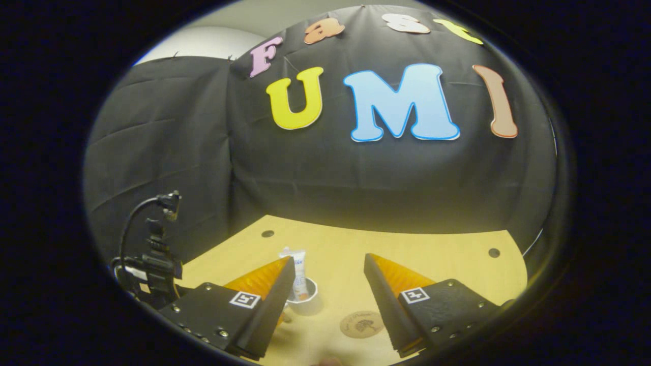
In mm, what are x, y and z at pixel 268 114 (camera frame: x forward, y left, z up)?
(657, 263, 384)

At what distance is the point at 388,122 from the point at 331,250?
0.470 metres

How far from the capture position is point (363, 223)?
58.4 cm

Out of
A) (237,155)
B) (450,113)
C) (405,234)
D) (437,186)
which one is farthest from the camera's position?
(237,155)

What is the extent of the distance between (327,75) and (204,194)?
0.910 meters

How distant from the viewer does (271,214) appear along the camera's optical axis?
82.9cm

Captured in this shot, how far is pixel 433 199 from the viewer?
425 millimetres

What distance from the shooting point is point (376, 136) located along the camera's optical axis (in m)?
0.474

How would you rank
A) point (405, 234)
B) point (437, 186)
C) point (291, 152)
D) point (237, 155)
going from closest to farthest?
point (437, 186) → point (405, 234) → point (291, 152) → point (237, 155)

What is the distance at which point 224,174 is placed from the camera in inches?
33.21

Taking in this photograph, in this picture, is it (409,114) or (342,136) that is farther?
(342,136)

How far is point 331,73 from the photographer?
476mm

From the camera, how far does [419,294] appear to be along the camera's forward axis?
6.3 cm

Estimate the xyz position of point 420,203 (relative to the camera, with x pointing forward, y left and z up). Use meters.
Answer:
(0.452, -0.299, -0.055)

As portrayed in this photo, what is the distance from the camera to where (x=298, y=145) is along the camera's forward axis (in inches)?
24.80

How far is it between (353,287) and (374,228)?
11.90 inches

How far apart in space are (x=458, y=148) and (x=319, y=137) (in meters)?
0.470

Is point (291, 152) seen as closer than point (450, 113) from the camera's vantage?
No

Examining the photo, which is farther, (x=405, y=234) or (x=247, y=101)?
(x=247, y=101)

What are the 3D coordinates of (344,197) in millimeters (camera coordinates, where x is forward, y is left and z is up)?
(598, -68, -43)

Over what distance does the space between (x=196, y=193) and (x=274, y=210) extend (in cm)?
48.0

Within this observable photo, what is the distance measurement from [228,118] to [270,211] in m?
0.713

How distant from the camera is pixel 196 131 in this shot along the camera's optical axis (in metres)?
0.664
